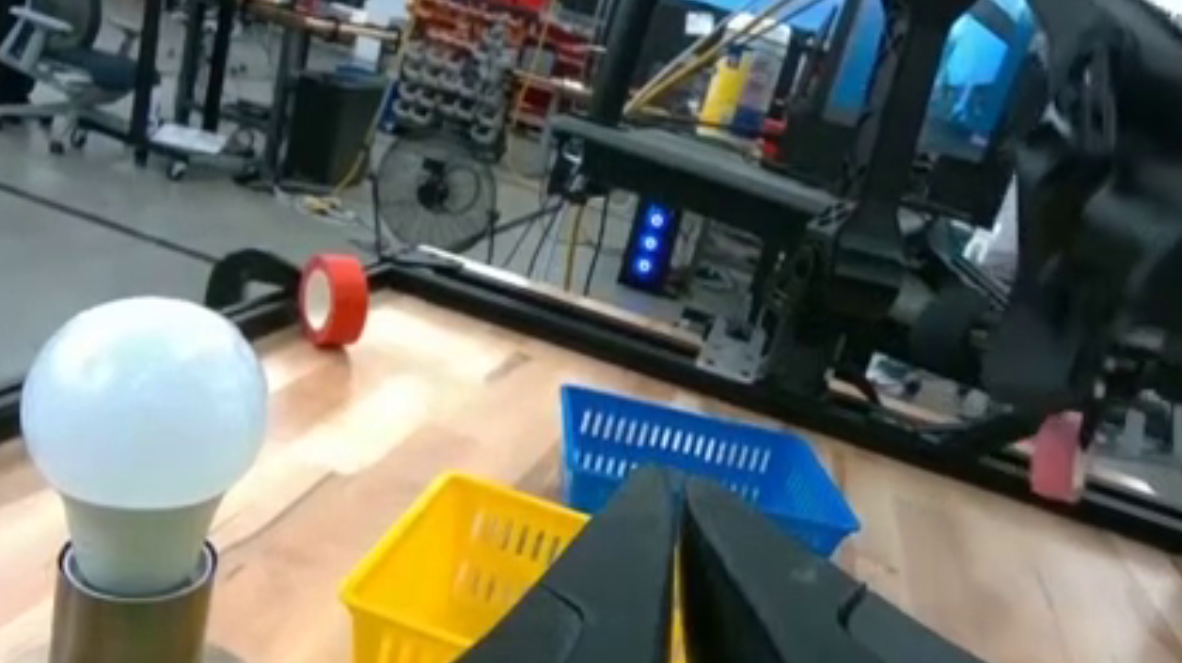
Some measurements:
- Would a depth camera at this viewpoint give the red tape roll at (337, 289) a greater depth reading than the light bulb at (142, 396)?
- Yes
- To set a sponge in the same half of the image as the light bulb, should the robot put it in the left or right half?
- Left
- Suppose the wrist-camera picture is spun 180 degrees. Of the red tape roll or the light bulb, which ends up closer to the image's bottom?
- The red tape roll
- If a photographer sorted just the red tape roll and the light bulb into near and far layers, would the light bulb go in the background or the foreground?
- The foreground
